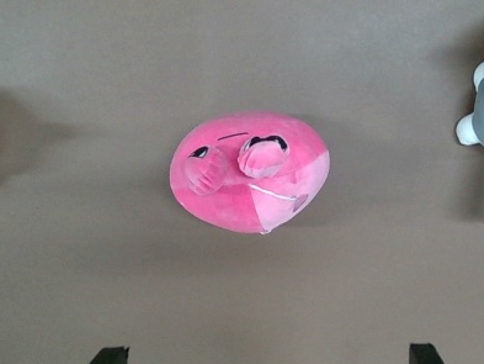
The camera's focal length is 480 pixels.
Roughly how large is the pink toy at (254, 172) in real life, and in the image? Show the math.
True span ≈ 18.4 cm
Endpoints: (170, 172), (328, 172)
Span in the image = 328 − 170 = 158 px
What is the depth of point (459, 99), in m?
0.630
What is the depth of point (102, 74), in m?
0.638
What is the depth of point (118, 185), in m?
0.666
